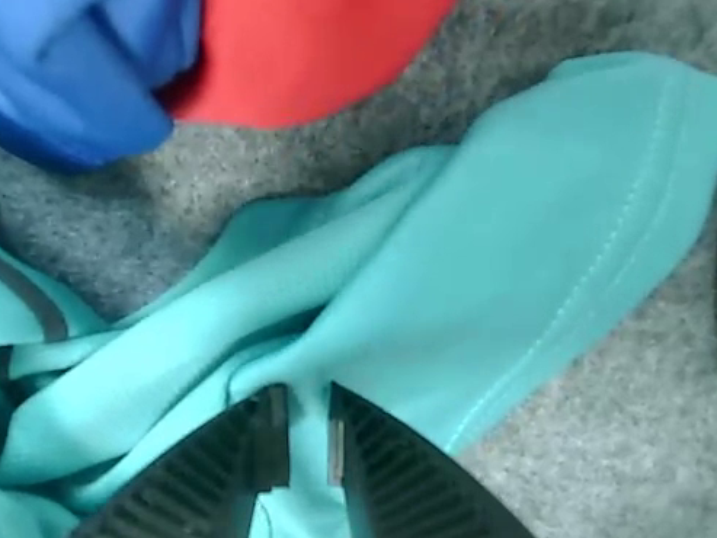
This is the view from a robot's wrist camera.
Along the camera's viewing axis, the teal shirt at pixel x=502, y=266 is 0.111 m out.
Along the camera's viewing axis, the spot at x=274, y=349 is 0.122 m out.
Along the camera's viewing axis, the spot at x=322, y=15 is 0.094 m out.
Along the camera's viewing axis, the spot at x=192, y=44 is 0.090 m out.
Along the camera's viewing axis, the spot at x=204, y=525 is 0.089 m out.
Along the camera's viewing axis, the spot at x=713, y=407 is 0.164 m out.
